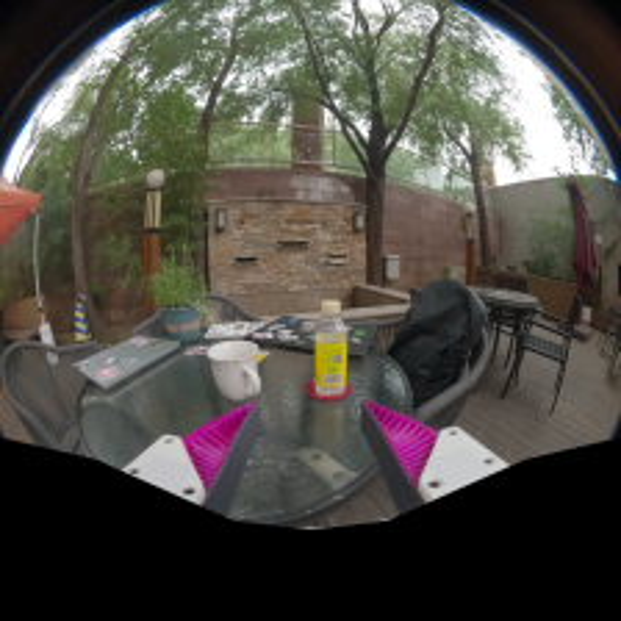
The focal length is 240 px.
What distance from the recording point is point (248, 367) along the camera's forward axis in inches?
14.84

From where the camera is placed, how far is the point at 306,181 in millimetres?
3513

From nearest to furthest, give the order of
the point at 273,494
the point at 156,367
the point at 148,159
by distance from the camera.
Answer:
the point at 273,494
the point at 156,367
the point at 148,159

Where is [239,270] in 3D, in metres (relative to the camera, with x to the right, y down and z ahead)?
(-1.089, -0.586, 3.514)

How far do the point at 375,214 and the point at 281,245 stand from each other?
1.739 meters

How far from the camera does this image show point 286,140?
3.119 meters

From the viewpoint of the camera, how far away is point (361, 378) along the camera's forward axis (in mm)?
477

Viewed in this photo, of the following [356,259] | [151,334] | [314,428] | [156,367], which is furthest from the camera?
[356,259]

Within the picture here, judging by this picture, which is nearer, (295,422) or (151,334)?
(295,422)

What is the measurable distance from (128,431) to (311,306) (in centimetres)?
379.3

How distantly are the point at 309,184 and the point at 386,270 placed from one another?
6.702ft

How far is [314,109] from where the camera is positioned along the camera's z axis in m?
3.086

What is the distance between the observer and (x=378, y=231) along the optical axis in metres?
3.993

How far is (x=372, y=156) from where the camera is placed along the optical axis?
11.424 feet

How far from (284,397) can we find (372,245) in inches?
158.56

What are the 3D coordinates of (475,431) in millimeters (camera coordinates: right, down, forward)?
(1096, 818, 1178)

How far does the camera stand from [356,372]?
0.506 metres

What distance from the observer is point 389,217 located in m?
4.017

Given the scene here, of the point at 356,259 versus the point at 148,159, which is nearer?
the point at 148,159

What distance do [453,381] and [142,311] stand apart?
11.270ft

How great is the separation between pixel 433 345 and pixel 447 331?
0.181 ft

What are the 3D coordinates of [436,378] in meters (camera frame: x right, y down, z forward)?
(0.338, 0.188, 0.576)

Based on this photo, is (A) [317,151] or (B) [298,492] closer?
(B) [298,492]
